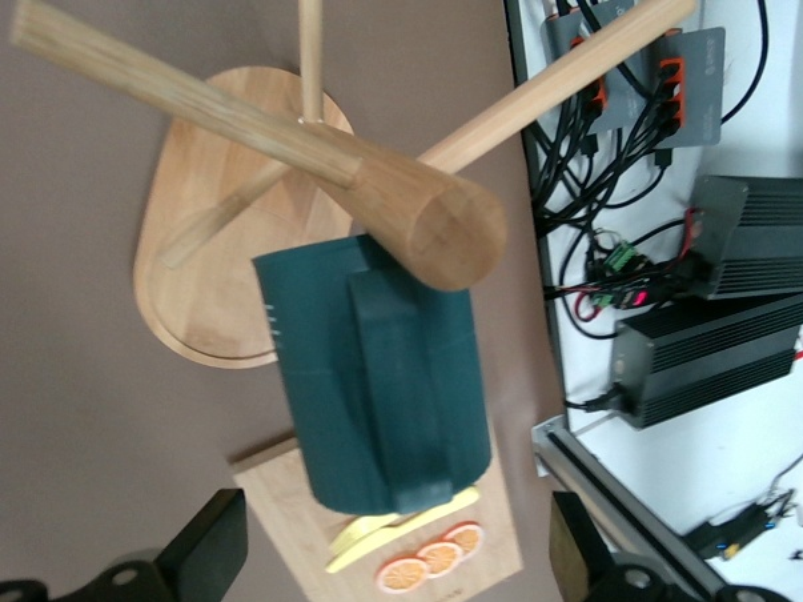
I'd like to know the vertical offset, gripper frame, from my fingers' line to the cup seen at (373, 388).
up 4.9cm
Left/right offset of the cup seen at (373, 388) with respect to the end effector?
left 0.4cm
How far into the scene is the cup seen at (373, 388), counting from the camera?
13.2cm
